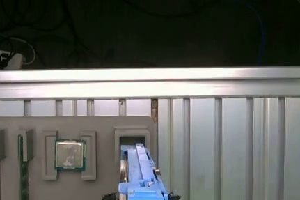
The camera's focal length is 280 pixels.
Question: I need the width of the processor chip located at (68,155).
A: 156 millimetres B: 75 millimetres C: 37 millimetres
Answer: C

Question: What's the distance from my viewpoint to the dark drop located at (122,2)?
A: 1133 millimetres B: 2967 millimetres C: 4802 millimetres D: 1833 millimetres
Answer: A

